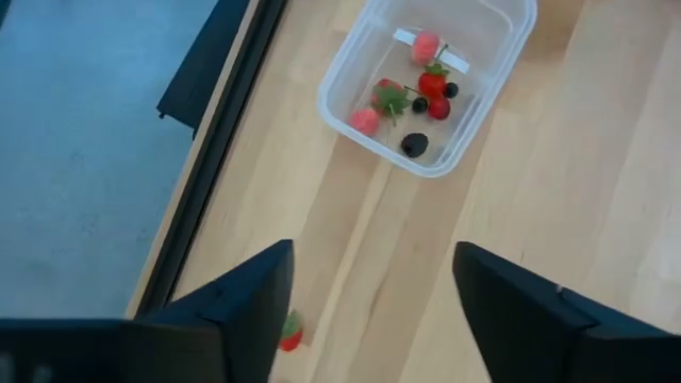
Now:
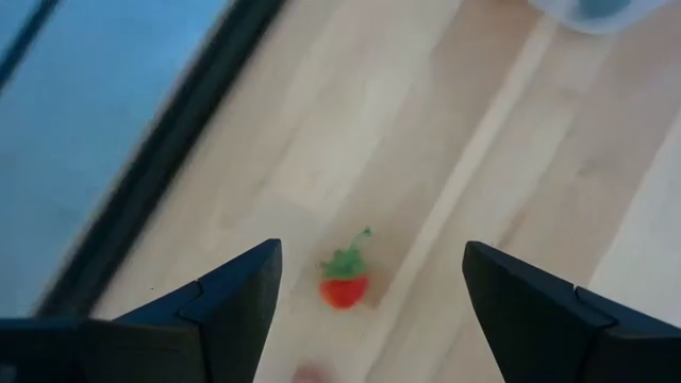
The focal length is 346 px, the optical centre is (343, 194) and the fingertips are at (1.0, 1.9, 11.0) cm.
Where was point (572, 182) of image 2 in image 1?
[410, 255]
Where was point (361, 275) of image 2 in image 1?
[298, 331]
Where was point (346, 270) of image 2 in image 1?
[288, 332]
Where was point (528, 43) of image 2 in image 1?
[375, 175]
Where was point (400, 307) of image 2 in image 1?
[323, 344]
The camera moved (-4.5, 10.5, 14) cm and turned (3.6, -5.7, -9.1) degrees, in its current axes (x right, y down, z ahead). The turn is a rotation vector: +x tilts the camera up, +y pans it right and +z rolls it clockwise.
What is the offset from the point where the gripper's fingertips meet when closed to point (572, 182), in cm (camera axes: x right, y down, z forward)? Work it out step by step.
In image 1: (410, 255)
Lens distortion: small
Corrected for the turn = (410, 255) rotated by (-3.6, 5.7, 9.1) degrees = (435, 292)
Disparity in x = 435 − 572 = -137 px
Pixels from centre = 435 − 343 = 92 px
Depth = (focal length × move right − pixels from centre × move ahead) / disparity = (346 × (-4.5) − 92 × 14) / (-137) = (-1557 − 1288) / (-137) = -2845 / (-137) = 20.8 cm
Right of the camera ≈ 14.0 cm
Down from the camera ≈ -0.7 cm
From the fingertips = (right, down, depth) − fingertips = (14.0, -0.7, 20.8) − (1.0, 1.9, 11.0) = (13.0, -2.6, 9.8) cm
Between the fingers? no
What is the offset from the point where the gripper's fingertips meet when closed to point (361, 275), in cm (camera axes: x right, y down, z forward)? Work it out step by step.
In image 1: (298, 331)
Lens distortion: small
Corrected for the turn = (298, 331) rotated by (-3.6, 5.7, 9.1) degrees = (309, 349)
Disparity in y = 349 − 275 = 74 px
Pixels from centre = 349 − 194 = 155 px
Depth = (focal length × move down − pixels from centre × move ahead) / disparity = (346 × 10.5 − 155 × 14) / 74 = (3633 − 2170) / 74 = 1463 / 74 = 19.8 cm
Right of the camera = (x − centre x) × depth / focal length = (361 − 343) × 19.8 / 346 = 1.0 cm
Down from the camera = (y − centre y) × depth / focal length = (275 − 194) × 19.8 / 346 = 4.6 cm
From the fingertips = (right, down, depth) − fingertips = (1.0, 4.6, 19.8) − (1.0, 1.9, 11.0) = (0.0, 2.7, 8.8) cm
Between the fingers? no
